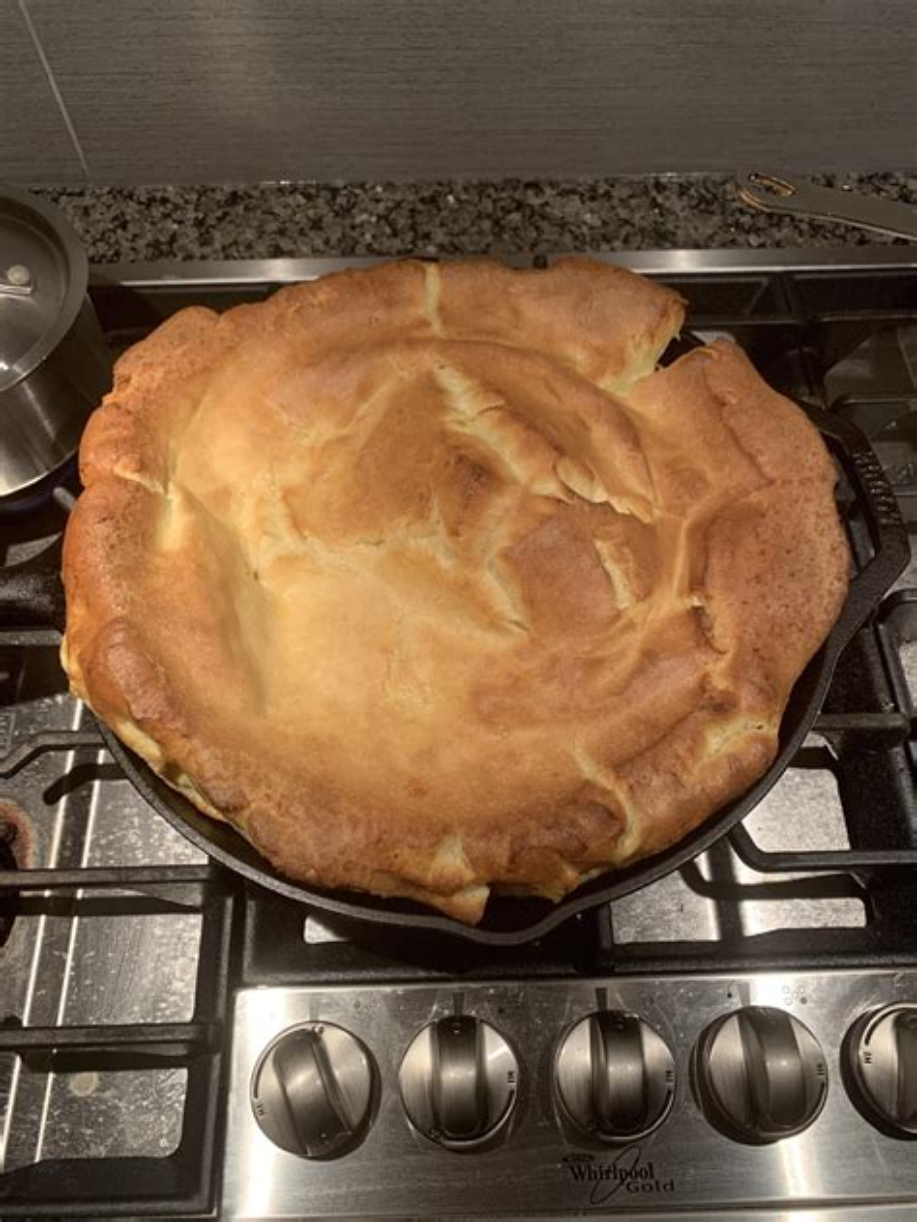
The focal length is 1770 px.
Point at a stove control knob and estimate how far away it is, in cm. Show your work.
Location: (759, 1076)
Edges: (724, 1016), (796, 1132)
Span in the image = sqrt((796 - 724)^2 + (1132 - 1016)^2) = 137 px
True span ≈ 5.2 cm
Distance from the camera = focal length * true span / span in the image = 1770 * 5.2 / 137 = 67.2 cm
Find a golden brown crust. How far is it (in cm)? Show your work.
Location: (447, 573)
Edges: (64, 561), (842, 584)
Span in the image = sqrt((842 - 64)^2 + (584 - 561)^2) = 778 px
True span ≈ 30.1 cm
Distance from the camera = focal length * true span / span in the image = 1770 * 30.1 / 778 = 68.5 cm
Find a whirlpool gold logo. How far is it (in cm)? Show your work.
Location: (616, 1176)
Edges: (562, 1166), (674, 1180)
Span in the image = sqrt((674 - 562)^2 + (1180 - 1166)^2) = 113 px
True span ≈ 4.3 cm
Distance from the camera = focal length * true span / span in the image = 1770 * 4.3 / 113 = 67.4 cm
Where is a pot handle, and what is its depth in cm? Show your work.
Location: (875, 523)
Edges: (852, 422), (865, 621)
Span in the image = sqrt((865 - 852)^2 + (621 - 422)^2) = 199 px
True span ≈ 8.2 cm
Distance from the camera = focal length * true span / span in the image = 1770 * 8.2 / 199 = 72.9 cm
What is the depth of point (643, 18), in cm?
82.4
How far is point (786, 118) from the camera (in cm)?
89.1
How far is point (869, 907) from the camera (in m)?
0.74
